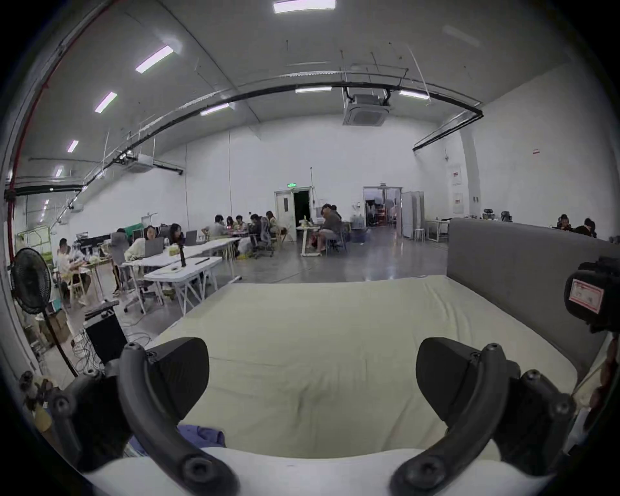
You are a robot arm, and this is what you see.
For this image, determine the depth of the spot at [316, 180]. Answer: Approx. 22.4 feet
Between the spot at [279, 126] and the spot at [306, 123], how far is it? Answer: Approx. 3.7 feet
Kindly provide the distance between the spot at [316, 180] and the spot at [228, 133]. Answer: Approx. 15.1 feet
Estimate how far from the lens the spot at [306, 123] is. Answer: Approx. 20.9 feet
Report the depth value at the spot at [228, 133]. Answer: Approx. 21.6 feet
